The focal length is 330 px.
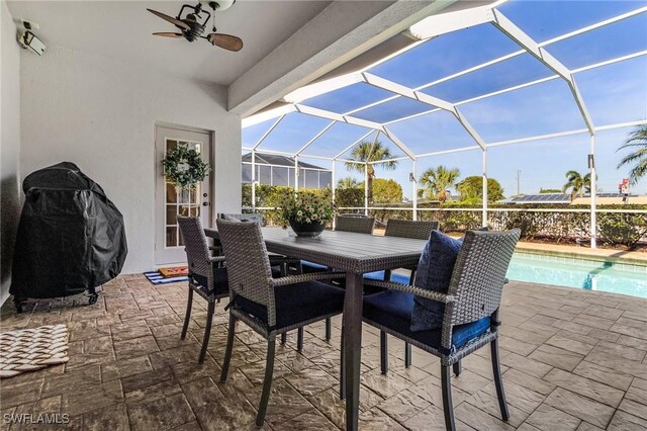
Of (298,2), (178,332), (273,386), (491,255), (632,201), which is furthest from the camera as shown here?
(632,201)

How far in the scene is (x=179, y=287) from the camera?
3838 millimetres

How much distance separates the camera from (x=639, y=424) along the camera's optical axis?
1.49 m

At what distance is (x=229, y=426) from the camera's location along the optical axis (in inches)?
57.6

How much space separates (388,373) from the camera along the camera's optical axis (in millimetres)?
1926

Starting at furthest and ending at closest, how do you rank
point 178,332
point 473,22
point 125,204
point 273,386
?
point 125,204, point 473,22, point 178,332, point 273,386

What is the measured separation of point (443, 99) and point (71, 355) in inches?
257

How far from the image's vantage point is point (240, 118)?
5.41 meters

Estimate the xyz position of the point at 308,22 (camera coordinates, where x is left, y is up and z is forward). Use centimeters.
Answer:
(15, 201, 342)

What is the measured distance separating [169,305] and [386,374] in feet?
7.45

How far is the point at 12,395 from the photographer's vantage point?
1.68m

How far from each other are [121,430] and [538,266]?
6.94 metres

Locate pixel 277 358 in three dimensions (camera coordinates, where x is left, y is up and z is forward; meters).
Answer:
(0.30, -0.92, 2.11)

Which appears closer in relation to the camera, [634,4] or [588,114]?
[634,4]

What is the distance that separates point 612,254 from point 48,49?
366 inches

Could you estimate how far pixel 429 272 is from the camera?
4.59 feet

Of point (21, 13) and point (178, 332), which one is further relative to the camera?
point (21, 13)

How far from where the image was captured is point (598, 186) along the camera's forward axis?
6891mm

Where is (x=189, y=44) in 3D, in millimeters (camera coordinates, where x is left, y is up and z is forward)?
(1582, 2024, 3861)

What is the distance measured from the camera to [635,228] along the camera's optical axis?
258 inches

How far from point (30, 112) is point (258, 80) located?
2667 mm

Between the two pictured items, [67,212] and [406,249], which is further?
[67,212]

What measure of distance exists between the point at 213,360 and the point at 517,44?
4993 mm
